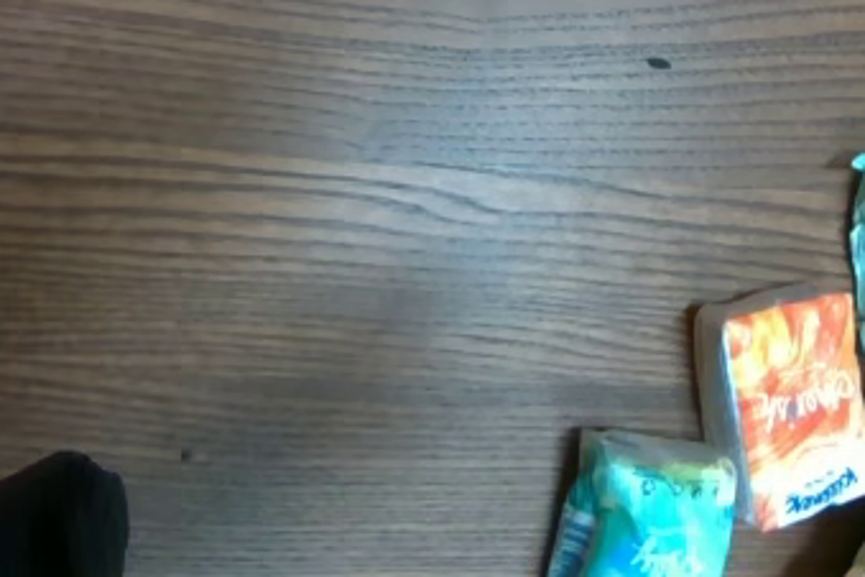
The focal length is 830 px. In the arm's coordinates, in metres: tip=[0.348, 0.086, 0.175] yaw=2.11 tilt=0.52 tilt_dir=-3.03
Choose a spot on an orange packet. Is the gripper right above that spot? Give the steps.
Orange packet: at (776, 363)
Spot straight below the gripper: (381, 318)
Error right in the picture: about 0.128 m
Error up in the picture: about -0.014 m
Picture right, in the arm's axes = (cos(yaw), sin(yaw)) = (cos(2.11), sin(2.11)) = (-0.513, 0.858)
Picture up, in the arm's axes = (-sin(yaw), cos(yaw)) = (-0.858, -0.513)
Move = error right * picture right + error up * picture up = 0.128 * (-0.513, 0.858) + (-0.014) * (-0.858, -0.513) = (-0.054, 0.117) m
Target = tip + move = (0.348, 0.086) + (-0.054, 0.117) = (0.294, 0.203) m
Length of the move = sqrt((-0.054)^2 + 0.117^2) = 0.129 m
Lined up (within 0.02 m)? 0.129 >= 0.02, so no
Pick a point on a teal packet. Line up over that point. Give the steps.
Teal packet: at (646, 519)
Spot straight below the gripper: (381, 318)
Error right in the picture: about 0.080 m
Error up in the picture: about -0.059 m
Picture right, in the arm's axes = (cos(yaw), sin(yaw)) = (cos(2.11), sin(2.11)) = (-0.513, 0.858)
Picture up, in the arm's axes = (-sin(yaw), cos(yaw)) = (-0.858, -0.513)
Move = error right * picture right + error up * picture up = 0.080 * (-0.513, 0.858) + (-0.059) * (-0.858, -0.513) = (0.010, 0.099) m
Target = tip + move = (0.348, 0.086) + (0.010, 0.099) = (0.358, 0.185) m
Length of the move = sqrt(0.010^2 + 0.099^2) = 0.100 m
Lined up before moving (within 0.02 m)? 0.100 >= 0.02, so no
